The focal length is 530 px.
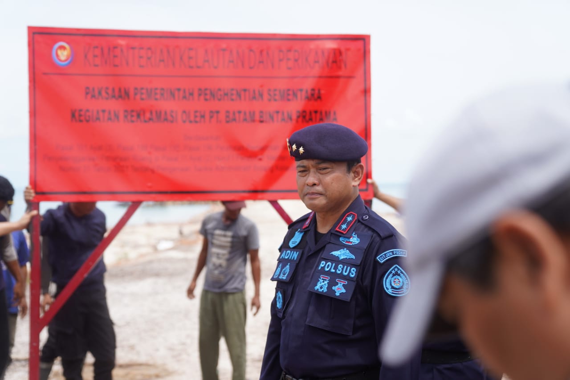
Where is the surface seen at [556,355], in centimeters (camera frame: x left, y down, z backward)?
(-26, 16, -50)

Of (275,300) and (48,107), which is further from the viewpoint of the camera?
(48,107)

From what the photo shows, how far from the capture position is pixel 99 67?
343 centimetres

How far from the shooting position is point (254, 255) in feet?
15.7

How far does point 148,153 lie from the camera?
3.47 metres

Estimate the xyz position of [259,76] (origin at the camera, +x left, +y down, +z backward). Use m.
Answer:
(0.17, -0.75, -3.51)

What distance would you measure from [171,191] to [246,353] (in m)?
2.66

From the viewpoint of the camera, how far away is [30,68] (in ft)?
11.0

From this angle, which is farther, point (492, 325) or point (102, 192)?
point (102, 192)

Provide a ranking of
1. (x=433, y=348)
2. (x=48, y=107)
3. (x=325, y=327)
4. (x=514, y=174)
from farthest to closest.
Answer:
(x=48, y=107) > (x=433, y=348) > (x=325, y=327) > (x=514, y=174)

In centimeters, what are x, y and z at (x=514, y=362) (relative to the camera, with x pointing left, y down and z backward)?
(-23, 17, -53)

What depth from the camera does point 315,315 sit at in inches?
81.0

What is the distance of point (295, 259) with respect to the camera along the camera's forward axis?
229 centimetres

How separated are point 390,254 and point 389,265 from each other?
46mm

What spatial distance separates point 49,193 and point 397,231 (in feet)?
7.52

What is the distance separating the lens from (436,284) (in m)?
0.57

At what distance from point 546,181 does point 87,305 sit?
14.1 ft

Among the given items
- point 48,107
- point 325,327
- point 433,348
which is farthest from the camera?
point 48,107

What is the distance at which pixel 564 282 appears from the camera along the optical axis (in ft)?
1.60

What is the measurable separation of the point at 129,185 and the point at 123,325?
3993 millimetres

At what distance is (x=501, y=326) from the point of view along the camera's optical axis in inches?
21.0

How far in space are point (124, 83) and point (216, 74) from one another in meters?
0.59

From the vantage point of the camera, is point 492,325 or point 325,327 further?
point 325,327
